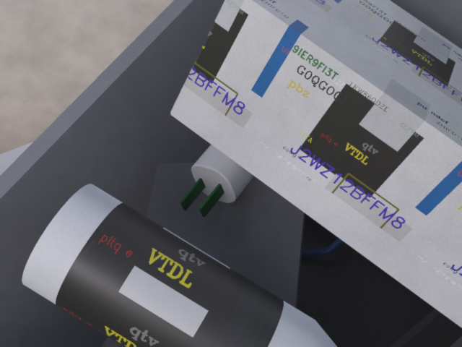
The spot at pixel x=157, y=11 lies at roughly 0.736 metres from the camera.
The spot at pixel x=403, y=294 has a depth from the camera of 0.303 metres.
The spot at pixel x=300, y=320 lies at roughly 0.212 metres from the camera.
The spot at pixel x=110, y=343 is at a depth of 0.389 metres.
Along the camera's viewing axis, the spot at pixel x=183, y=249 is 0.214 metres out.
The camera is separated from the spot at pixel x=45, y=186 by 0.282 metres.
